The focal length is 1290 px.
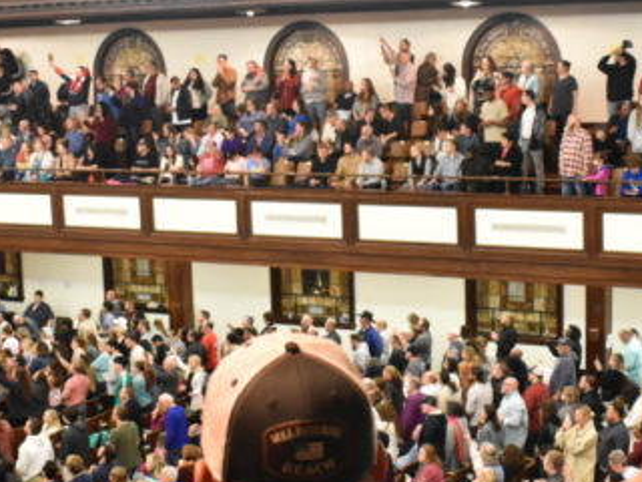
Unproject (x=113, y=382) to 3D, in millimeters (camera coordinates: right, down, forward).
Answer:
(-2457, 1683, 15397)

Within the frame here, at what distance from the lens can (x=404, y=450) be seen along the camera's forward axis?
12.0 metres

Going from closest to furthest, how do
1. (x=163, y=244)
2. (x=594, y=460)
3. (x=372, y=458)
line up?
(x=372, y=458), (x=594, y=460), (x=163, y=244)

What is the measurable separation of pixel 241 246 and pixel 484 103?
3938mm

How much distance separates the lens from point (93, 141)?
20200mm

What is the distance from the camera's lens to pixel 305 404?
49.2 inches

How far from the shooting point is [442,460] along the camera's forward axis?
11556 mm

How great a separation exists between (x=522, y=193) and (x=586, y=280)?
4.61ft

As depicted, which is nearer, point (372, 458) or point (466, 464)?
point (372, 458)

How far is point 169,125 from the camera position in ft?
66.0

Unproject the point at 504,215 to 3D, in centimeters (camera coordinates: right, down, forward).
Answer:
(234, -32, 1626)

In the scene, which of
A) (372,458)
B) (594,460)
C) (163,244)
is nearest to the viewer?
(372,458)

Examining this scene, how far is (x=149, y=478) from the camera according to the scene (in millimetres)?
10014

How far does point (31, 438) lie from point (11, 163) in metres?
9.77

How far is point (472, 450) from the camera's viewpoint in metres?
11.8

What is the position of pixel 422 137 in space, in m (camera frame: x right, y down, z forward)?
(1.41, -1.42, 17.76)

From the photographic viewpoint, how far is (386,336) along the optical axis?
17537 millimetres

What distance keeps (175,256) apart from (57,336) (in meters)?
2.47

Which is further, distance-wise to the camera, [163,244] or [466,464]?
[163,244]

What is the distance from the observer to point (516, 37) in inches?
735

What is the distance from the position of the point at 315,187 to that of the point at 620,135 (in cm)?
416

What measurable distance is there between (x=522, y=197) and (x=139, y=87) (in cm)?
742
